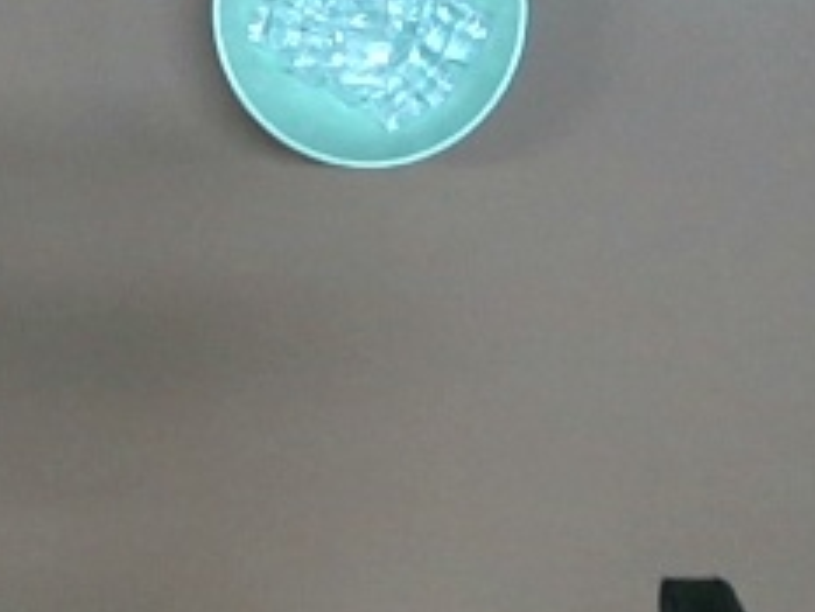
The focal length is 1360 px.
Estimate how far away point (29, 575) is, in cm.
67.5
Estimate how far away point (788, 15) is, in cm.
63.3
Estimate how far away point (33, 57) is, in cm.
63.9
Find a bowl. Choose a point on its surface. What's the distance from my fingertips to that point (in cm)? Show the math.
Where the fingertips would meet: pixel (262, 606), depth ≈ 16.4 cm
Bowl: pixel (309, 110), depth ≈ 61.5 cm
Ahead = object depth − fingertip depth = 61.5 − 16.4 = 45.1 cm
Right of the fingertips ≈ -0.8 cm
Down from the fingertips ≈ -6.1 cm
Straight-line distance = √(ahead² + right² + down²) = √(45.1² + (-0.8)² + (-6.1)²) = 45.5 cm
